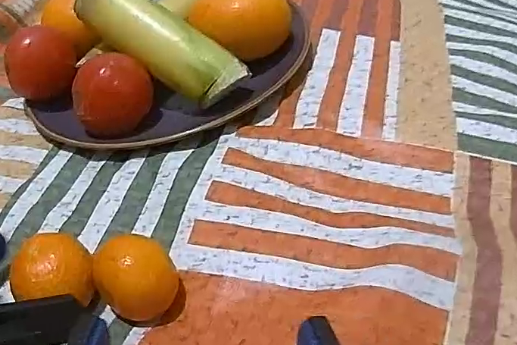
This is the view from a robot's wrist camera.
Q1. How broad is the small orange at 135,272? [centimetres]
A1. My estimate is 3.5 cm.

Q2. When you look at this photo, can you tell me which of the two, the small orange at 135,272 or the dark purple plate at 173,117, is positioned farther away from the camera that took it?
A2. The dark purple plate.

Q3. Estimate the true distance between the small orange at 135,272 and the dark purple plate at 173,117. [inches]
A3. Looks like 4.9 in.

